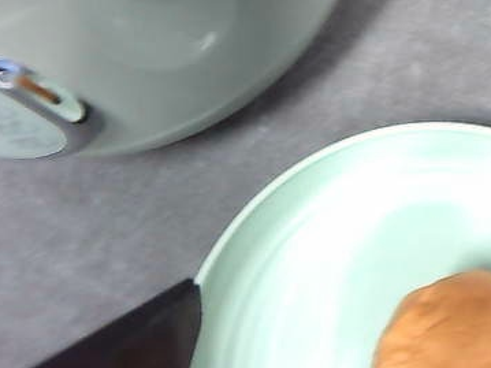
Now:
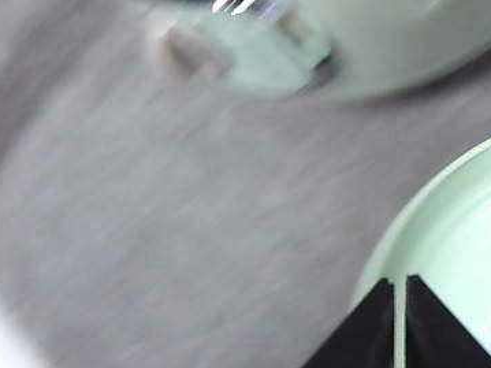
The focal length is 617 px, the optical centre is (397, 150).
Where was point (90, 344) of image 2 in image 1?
out of view
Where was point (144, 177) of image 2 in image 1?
out of view
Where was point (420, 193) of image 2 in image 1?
[228, 232]
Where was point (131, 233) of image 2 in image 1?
out of view
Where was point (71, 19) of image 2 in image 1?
out of view
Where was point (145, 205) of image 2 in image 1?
out of view
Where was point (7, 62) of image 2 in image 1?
out of view
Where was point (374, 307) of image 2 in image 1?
on the gripper
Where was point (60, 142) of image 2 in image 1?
out of view
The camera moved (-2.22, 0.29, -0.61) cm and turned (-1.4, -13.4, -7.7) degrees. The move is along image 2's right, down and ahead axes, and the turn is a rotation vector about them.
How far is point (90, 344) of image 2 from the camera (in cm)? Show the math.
In image 1: out of view, so can't triangulate
Estimated depth ≈ 33.8 cm
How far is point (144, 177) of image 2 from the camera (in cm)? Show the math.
In image 1: out of view, so can't triangulate
Estimated depth ≈ 36.8 cm
